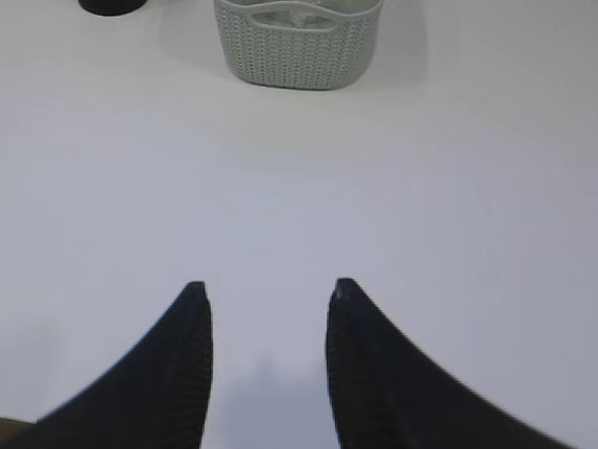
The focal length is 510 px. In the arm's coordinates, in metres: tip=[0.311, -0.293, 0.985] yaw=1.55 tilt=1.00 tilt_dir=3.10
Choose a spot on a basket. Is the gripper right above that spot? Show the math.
Basket: at (295, 56)
Spot straight below the gripper: (247, 430)
Error right in the image ≈ 0.039 m
Error up in the image ≈ 0.298 m
Image right, in the arm's axes = (cos(yaw), sin(yaw)) = (cos(1.55), sin(1.55)) = (0.021, 1.000)
Image up, in the arm's axes = (-sin(yaw), cos(yaw)) = (-1.000, 0.021)
Move = error right · image right + error up · image up = 0.039 · (0.021, 1.000) + 0.298 · (-1.000, 0.021) = (-0.297, 0.045) m
New position = tip + move = (0.311, -0.293) + (-0.297, 0.045) = (0.014, -0.248) m
Length of the move = √((-0.297)² + 0.045²) = 0.300 m
Lined up (within 0.02 m)? 0.300 ≥ 0.02, so no
